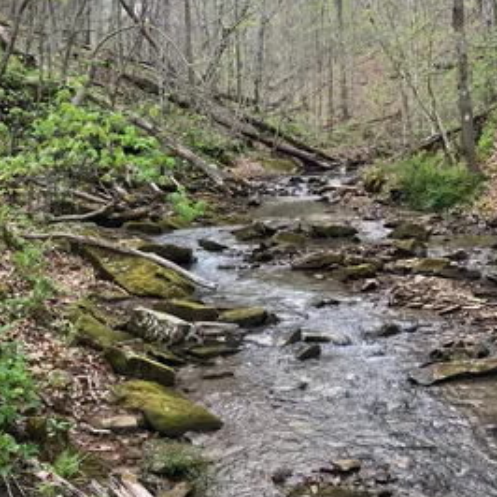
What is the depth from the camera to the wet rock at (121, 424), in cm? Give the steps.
Edge pixels: (98, 424), (144, 423)
Physical size across the view ≈ 38.0 cm
Apparent size = √((144 − 98)² + (424 − 423)²) = 46 px
Focal length ≈ 690 px
Depth = focal length × physical size / apparent size = 690 × 38.0 / 46 = 570.0 cm
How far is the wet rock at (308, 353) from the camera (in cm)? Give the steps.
Edge pixels: (296, 353), (321, 353)
Physical size across the view ≈ 28.4 cm
Apparent size = 321 − 296 = 25 px
Depth = focal length × physical size / apparent size = 690 × 28.4 / 25 = 783.8 cm
